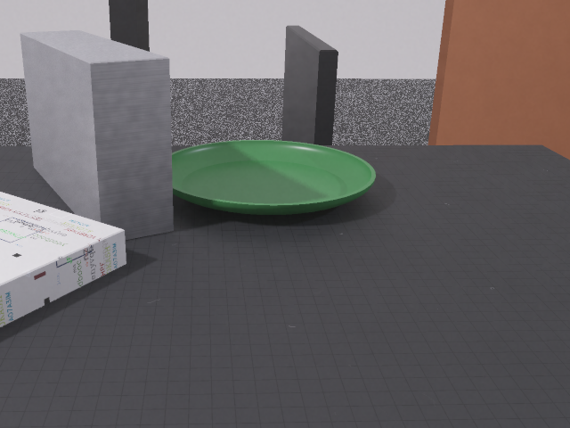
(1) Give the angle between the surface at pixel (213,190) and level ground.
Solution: 0 degrees.
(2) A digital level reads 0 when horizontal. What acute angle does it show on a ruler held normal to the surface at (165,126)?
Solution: 0 degrees.
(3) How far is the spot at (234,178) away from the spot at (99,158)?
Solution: 0.19 meters.
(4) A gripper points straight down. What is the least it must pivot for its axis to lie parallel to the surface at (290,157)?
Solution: 66 degrees.
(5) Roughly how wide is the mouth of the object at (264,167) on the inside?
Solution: 0.19 meters.
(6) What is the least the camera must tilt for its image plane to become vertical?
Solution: 21 degrees.
